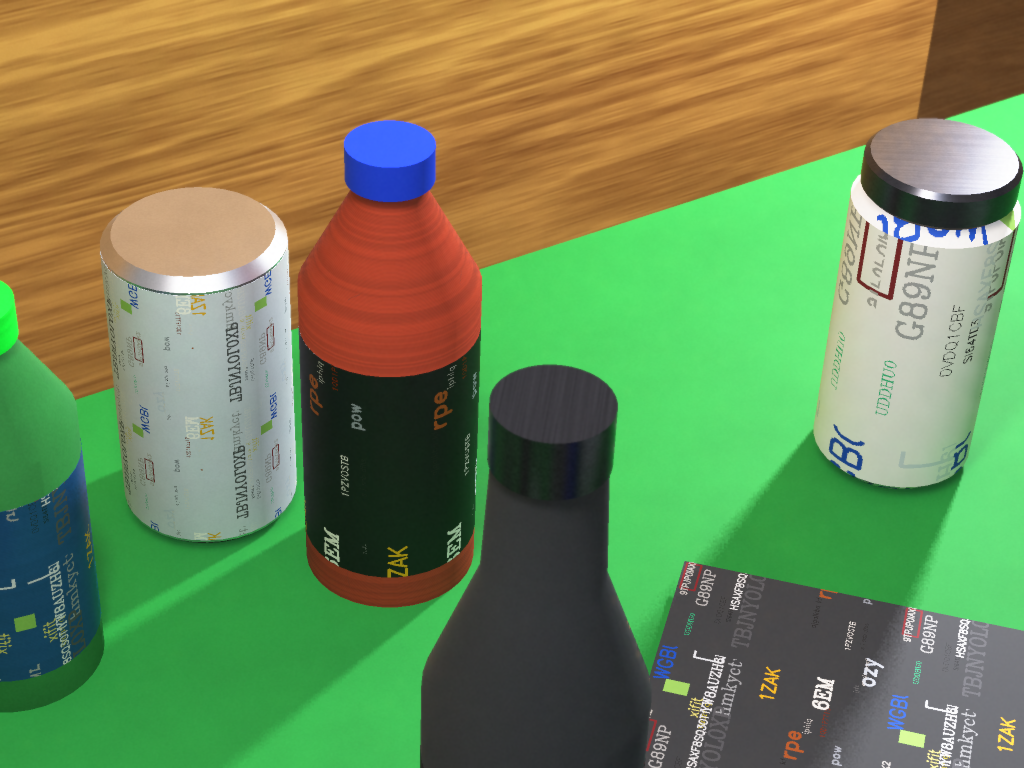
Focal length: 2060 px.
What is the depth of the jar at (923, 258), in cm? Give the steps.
True size ≈ 14.6 cm
Edges: (874, 485), (954, 121)
Apparent size = √((954 − 874)² + (485 − 121)²) = 373 px
Distance from the camera = focal length × true size ÷ apparent size = 2060 × 14.6 ÷ 373 = 80.6 cm
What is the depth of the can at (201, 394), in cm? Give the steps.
True size ≈ 13.3 cm
Edges: (190, 187), (209, 542)
Apparent size = √((209 − 190)² + (542 − 187)²) = 356 px
Distance from the camera = focal length × true size ÷ apparent size = 2060 × 13.3 ÷ 356 = 77.0 cm
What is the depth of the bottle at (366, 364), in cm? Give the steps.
True size ≈ 6.2 cm
Edges: (300, 364), (479, 364)
Apparent size = 479 − 300 = 179 px
Distance from the camera = focal length × true size ÷ apparent size = 2060 × 6.2 ÷ 179 = 71.4 cm
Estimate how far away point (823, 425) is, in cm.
82.0
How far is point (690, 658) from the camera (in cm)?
72.6
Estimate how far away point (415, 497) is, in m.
0.724
